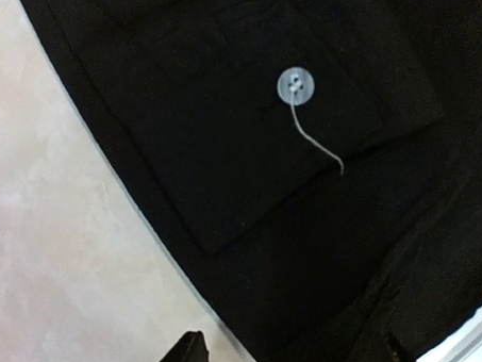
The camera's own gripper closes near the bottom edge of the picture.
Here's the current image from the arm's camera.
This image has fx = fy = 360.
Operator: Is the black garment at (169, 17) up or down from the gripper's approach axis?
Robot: up
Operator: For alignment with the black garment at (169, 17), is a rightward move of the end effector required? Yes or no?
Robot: no
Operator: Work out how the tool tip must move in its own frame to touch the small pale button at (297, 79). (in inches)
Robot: right: 0.1 in; up: 2.5 in; forward: 2.0 in
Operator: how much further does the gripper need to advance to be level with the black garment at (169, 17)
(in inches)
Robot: 2.6 in
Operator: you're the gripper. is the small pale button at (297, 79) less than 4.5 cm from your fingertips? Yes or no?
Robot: no
